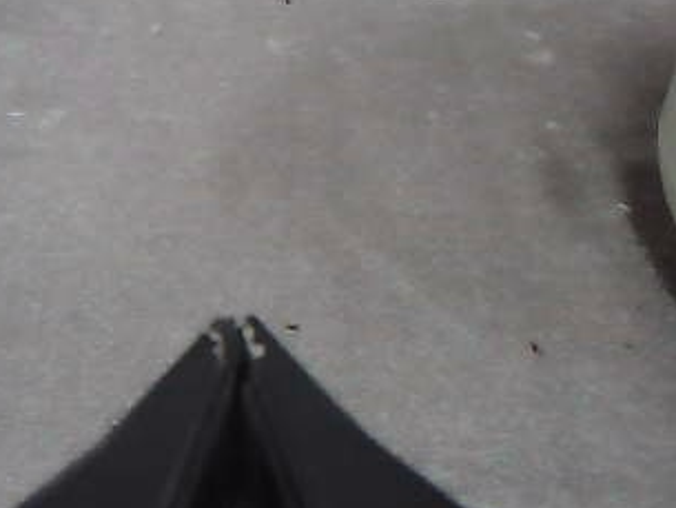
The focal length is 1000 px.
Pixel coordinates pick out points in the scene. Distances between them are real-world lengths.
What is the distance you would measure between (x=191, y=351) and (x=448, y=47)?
37.0 cm

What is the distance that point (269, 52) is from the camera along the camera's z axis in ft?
1.482

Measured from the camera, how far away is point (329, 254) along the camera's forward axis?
0.340m

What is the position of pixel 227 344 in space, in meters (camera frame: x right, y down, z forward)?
(-0.013, 0.011, 0.123)

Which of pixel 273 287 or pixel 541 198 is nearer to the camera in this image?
pixel 273 287

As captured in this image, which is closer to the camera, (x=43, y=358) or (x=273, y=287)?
(x=43, y=358)

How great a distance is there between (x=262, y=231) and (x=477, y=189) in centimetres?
8.4

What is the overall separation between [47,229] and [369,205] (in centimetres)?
11.4

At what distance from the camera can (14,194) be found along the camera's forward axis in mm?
352

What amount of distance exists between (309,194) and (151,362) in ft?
0.327

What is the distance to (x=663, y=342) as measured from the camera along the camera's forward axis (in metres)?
0.321

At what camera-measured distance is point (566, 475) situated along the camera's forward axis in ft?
0.911

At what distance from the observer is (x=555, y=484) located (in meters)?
0.275

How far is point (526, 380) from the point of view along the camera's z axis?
0.993 feet

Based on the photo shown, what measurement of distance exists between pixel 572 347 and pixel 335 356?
7.2 cm

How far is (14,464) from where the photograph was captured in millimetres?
261

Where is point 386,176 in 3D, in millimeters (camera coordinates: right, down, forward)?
(18, -29, 379)

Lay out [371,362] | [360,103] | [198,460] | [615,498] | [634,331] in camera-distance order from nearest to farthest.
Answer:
[198,460] < [615,498] < [371,362] < [634,331] < [360,103]

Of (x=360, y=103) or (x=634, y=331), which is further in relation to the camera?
(x=360, y=103)

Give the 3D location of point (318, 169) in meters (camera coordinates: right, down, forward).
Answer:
(-0.007, -0.032, 0.379)

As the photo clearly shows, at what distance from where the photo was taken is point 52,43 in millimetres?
443

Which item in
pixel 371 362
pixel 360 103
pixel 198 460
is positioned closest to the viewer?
pixel 198 460

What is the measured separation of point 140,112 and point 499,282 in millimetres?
161
